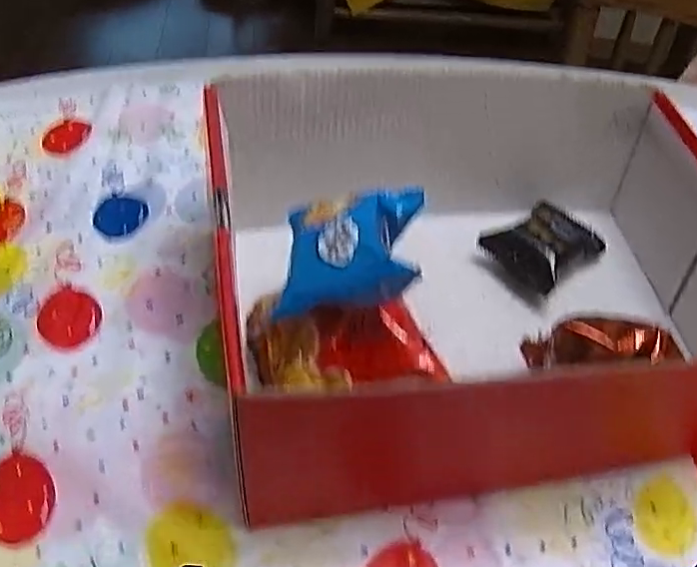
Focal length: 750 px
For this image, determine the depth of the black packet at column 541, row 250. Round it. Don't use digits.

Forty-five centimetres

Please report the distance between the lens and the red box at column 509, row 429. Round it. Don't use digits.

Thirty centimetres

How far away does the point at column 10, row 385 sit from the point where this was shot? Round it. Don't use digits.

Thirty-eight centimetres

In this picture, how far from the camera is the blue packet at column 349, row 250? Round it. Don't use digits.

Thirty-two centimetres

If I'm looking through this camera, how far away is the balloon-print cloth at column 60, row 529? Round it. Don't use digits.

Thirty-three centimetres

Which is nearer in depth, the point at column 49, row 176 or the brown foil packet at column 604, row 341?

The brown foil packet at column 604, row 341

